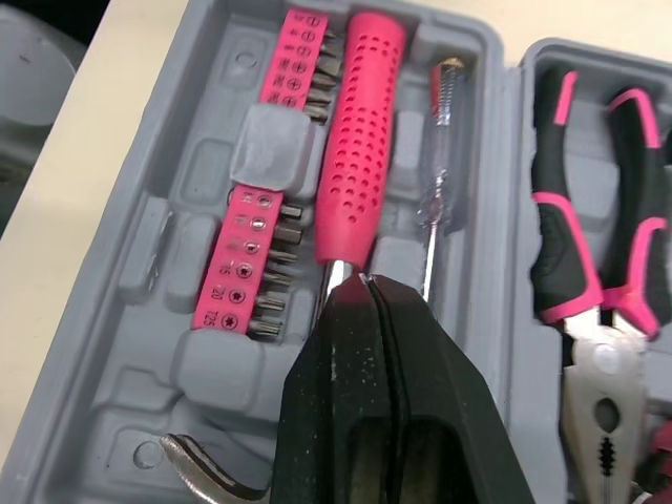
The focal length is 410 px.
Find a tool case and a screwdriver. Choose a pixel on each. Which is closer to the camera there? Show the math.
Tool case: at (129, 377), depth ≈ 11.7 cm
Screwdriver: at (442, 186), depth ≈ 14.2 cm
Compare the depths: 11.7 < 14.2
Closer to the camera: tool case
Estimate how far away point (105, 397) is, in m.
0.114
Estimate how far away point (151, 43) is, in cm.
16.2
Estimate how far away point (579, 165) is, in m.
0.148
